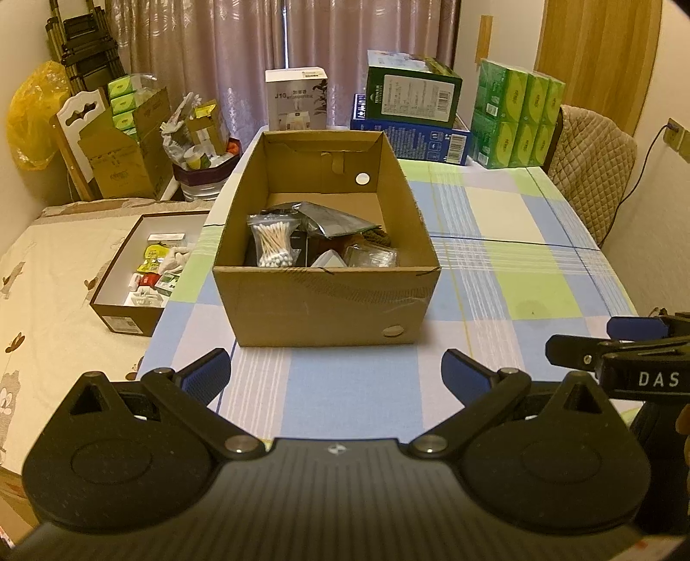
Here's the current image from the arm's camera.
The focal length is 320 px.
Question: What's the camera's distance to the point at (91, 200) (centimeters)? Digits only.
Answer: 107.3

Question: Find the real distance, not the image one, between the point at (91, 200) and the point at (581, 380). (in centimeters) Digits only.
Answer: 155.9

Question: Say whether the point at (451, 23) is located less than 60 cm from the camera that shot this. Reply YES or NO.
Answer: NO

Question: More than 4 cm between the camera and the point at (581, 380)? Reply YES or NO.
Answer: YES

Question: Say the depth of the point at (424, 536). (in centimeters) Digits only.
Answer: 3.6

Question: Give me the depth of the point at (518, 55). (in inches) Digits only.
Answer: 27.8

